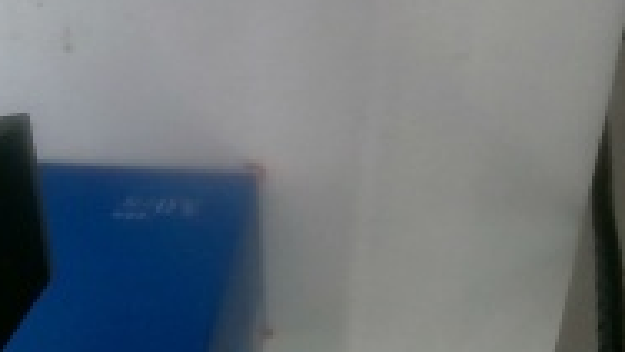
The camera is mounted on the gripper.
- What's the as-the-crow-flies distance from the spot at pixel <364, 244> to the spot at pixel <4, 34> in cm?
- 17.9 centimetres
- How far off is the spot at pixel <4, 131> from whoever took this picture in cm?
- 8.5 centimetres
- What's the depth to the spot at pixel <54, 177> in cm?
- 31.1 centimetres
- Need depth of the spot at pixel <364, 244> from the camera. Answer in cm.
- 33.4 centimetres
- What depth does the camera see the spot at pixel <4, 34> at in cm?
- 29.1 centimetres
